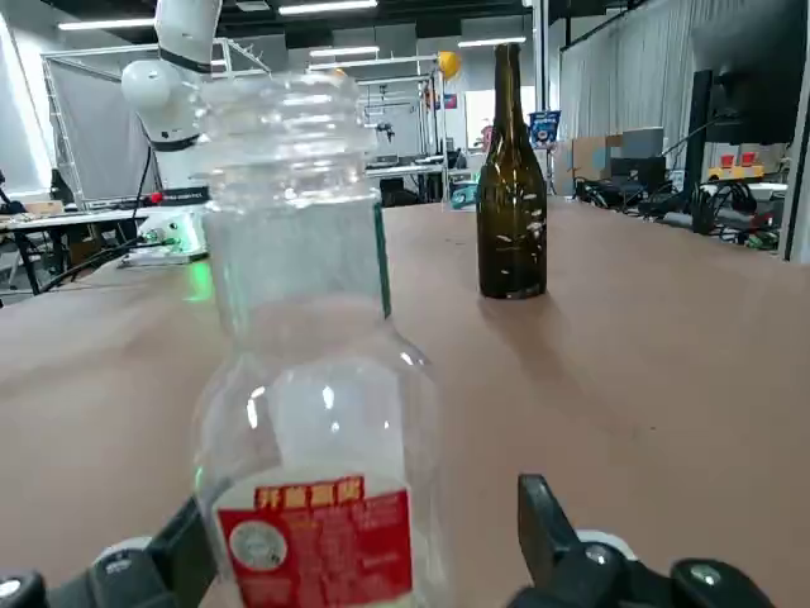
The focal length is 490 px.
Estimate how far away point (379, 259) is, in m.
0.109
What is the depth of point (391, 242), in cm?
107.6
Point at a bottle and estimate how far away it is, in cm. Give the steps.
Position in the image: (513, 208)
Edge pixels: (511, 44), (511, 298)
Apparent size = 298 - 44 = 254 px
Actual size ≈ 29.1 cm
Depth = focal length * actual size / apparent size = 490 * 29.1 / 254 = 56.1 cm
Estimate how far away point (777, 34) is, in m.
1.034
